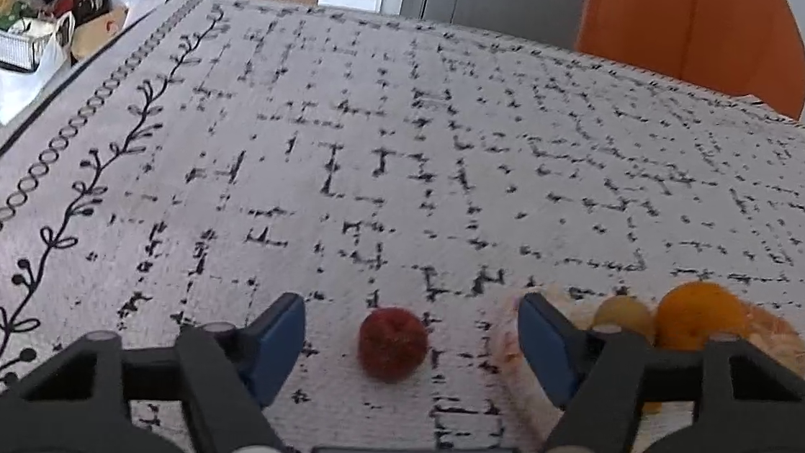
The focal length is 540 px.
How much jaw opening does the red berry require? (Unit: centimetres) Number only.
2.2
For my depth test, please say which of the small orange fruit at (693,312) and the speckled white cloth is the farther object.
speckled white cloth
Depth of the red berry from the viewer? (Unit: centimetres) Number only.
16.7
